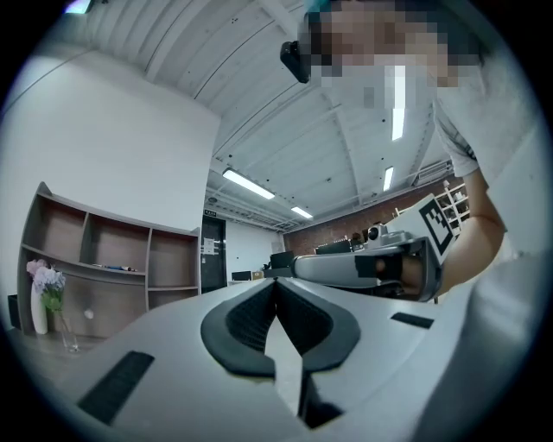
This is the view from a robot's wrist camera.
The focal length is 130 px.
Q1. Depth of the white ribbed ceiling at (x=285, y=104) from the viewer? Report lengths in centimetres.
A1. 140.2 centimetres

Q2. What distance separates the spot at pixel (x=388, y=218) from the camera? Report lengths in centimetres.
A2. 378.3 centimetres

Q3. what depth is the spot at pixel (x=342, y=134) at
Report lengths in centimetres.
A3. 169.6 centimetres

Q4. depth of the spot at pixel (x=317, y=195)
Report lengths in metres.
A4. 3.762 metres

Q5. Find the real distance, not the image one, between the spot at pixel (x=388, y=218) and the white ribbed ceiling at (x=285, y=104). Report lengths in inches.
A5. 189.9 inches

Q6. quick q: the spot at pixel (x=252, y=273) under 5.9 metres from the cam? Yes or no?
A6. Yes

